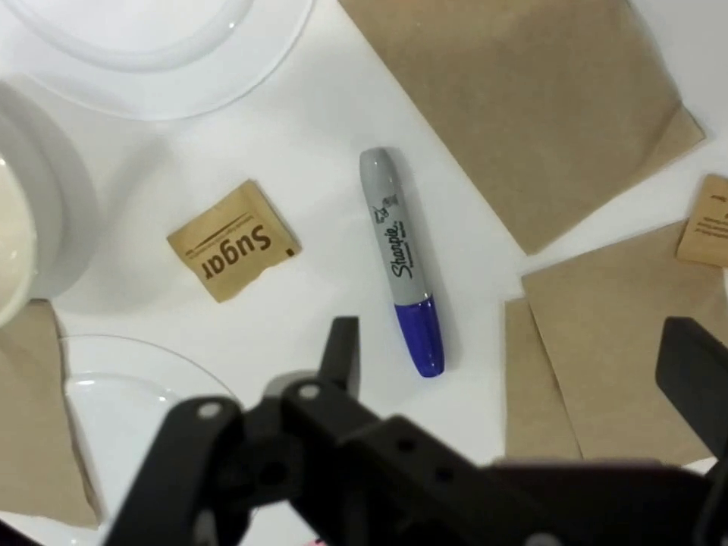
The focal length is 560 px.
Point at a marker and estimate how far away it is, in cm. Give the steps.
Pixel: (401, 261)
Endpoints: (373, 149), (433, 377)
Span in the image = sqrt((433 - 373)^2 + (377 - 149)^2) = 236 px
Physical span ≈ 13.8 cm
Distance = focal length * physical span / span in the image = 560 * 13.8 / 236 = 32.7 cm
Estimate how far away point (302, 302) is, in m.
0.33
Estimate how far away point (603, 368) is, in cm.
34.0
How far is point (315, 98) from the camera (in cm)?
28.4
